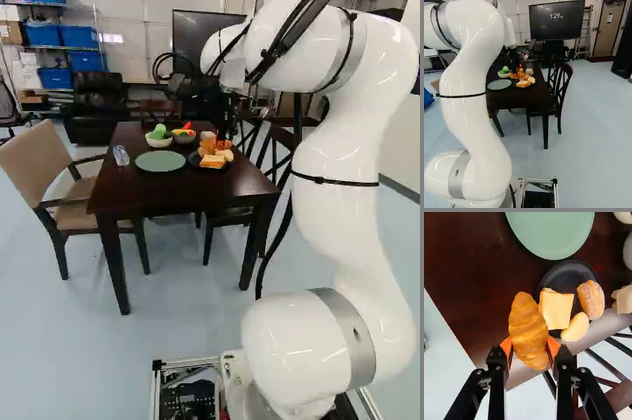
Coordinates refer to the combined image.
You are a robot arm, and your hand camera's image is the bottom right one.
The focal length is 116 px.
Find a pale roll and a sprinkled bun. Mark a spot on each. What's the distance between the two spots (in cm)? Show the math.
Pale roll: pixel (575, 327), depth ≈ 37.3 cm
Sprinkled bun: pixel (592, 300), depth ≈ 35.3 cm
Difference across the image ≈ 9.4 cm
Depth difference = 37.3 - 35.3 = 2.0 cm
Total distance = √(difference across the image² + depth difference²) = √(9.4² + 2.0²) = 9.6 cm
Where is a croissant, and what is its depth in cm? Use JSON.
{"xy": [528, 331], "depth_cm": 16.4}
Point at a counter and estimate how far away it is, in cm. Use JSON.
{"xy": [454, 265], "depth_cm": 26.1}
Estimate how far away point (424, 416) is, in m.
1.102
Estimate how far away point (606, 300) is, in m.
0.448
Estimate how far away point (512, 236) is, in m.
0.282
